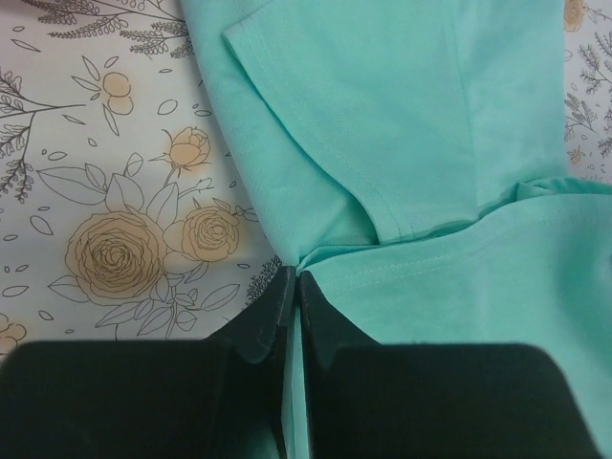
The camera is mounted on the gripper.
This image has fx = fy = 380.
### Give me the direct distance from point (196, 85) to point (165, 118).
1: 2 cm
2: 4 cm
1: 2 cm

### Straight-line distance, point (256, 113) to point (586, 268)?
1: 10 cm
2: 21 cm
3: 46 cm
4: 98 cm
2: 21 cm

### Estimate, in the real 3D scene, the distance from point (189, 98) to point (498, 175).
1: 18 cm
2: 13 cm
1: 18 cm

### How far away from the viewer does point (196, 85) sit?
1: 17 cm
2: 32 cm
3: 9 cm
1: 17 cm

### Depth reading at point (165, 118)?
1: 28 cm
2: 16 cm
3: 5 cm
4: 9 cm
2: 16 cm

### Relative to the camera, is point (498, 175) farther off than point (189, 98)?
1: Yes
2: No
1: Yes

